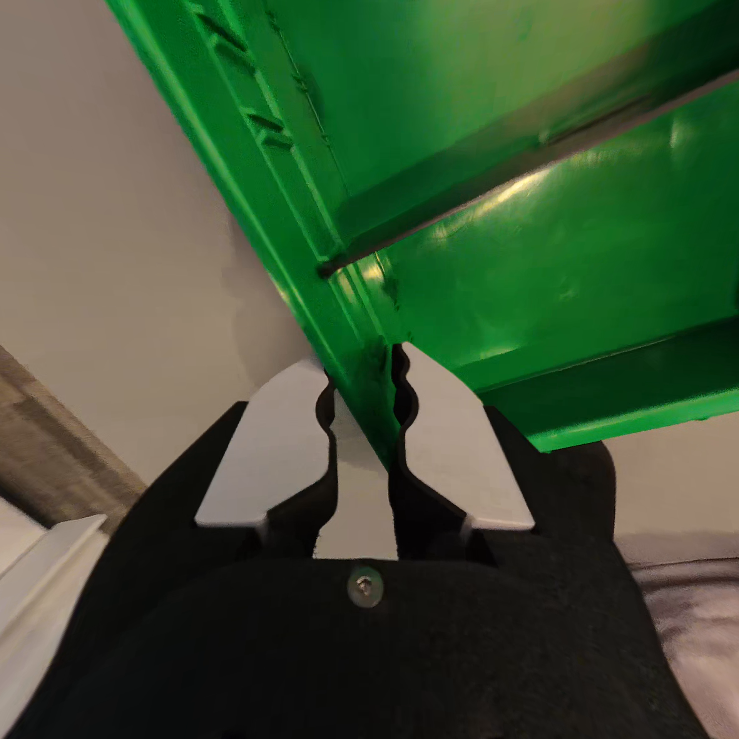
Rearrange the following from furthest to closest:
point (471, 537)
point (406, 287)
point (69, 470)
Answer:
point (69, 470)
point (406, 287)
point (471, 537)

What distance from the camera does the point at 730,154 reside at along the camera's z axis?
0.14 meters

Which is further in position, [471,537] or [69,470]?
[69,470]

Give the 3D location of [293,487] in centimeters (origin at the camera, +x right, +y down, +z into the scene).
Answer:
(-1.7, 2.6, 6.8)

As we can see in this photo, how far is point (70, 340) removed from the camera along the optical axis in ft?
0.78

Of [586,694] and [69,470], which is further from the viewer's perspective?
[69,470]

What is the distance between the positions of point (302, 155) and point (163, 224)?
0.390 feet

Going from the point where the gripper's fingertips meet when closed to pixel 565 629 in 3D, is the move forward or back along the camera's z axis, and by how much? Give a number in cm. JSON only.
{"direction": "back", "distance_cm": 9.9}

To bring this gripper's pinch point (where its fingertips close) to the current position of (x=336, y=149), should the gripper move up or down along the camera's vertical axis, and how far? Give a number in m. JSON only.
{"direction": "up", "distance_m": 0.096}

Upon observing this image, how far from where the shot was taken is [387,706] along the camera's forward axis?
0.04 meters

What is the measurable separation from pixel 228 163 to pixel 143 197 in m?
0.14

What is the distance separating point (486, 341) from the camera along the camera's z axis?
19.4 cm

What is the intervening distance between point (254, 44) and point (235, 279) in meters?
0.12

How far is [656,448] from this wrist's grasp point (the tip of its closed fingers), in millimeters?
242

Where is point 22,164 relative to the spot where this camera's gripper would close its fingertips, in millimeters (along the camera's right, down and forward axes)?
(-197, -109, 33)

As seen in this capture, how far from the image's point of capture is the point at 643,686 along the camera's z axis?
43 millimetres

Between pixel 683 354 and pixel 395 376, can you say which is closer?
pixel 395 376

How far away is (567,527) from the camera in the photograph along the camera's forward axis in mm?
62

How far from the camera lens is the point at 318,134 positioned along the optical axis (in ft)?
0.46

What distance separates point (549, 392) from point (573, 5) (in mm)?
178

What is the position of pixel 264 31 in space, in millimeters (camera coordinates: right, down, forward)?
(-39, -124, 114)

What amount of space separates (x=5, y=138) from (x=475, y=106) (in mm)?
250

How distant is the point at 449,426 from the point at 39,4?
0.842ft

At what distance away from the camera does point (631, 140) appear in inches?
5.38

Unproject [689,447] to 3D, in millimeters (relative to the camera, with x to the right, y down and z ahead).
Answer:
(235, 58, 228)

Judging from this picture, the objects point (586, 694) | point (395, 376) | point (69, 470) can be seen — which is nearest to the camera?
point (586, 694)

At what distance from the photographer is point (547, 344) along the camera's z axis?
195 mm
